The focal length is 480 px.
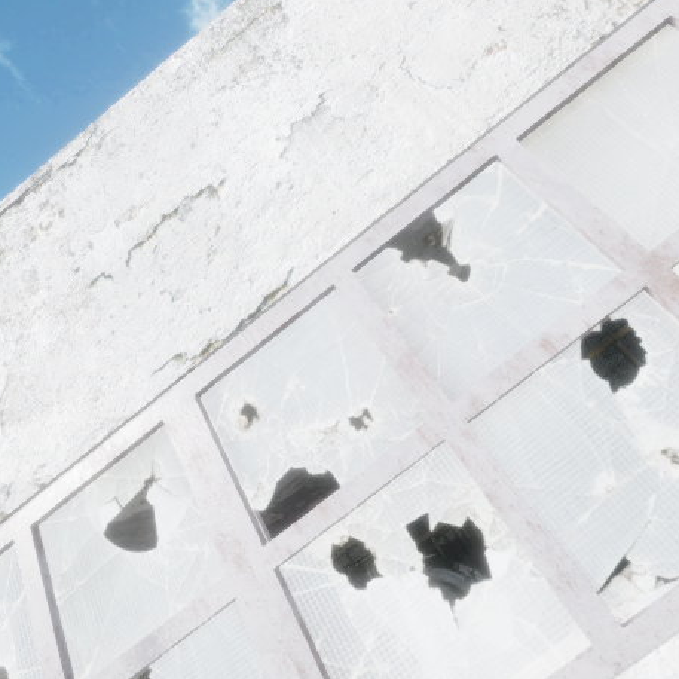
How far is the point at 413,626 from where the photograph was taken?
7.88 meters

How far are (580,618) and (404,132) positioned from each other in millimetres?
2850

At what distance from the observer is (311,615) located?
20446mm

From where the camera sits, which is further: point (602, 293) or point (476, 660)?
point (476, 660)

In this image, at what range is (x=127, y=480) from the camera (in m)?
7.94

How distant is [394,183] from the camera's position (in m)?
3.00

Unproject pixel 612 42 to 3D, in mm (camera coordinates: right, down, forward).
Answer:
(1684, -1833, 2712)

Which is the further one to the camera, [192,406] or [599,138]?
[599,138]

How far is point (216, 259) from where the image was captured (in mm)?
3394

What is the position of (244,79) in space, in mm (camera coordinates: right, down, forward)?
(-762, -2124, 3834)

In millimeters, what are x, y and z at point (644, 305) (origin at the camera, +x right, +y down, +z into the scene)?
(12012, -1374, 17774)

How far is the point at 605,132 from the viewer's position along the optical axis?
7.22 m

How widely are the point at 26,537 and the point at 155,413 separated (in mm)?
1186

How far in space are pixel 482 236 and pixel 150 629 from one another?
17.0 m

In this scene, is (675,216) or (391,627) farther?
(675,216)

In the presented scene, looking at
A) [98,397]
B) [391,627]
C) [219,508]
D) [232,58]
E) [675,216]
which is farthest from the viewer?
[675,216]

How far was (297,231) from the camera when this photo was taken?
125 inches

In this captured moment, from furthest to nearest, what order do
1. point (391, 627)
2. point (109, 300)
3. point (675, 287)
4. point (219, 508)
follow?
point (391, 627), point (109, 300), point (219, 508), point (675, 287)

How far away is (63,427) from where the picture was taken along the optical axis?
349cm

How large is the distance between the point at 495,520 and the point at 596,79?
18.7 m

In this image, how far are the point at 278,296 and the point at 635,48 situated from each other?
2.69 meters

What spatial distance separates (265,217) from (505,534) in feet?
60.8

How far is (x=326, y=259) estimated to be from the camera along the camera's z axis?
3.04 meters
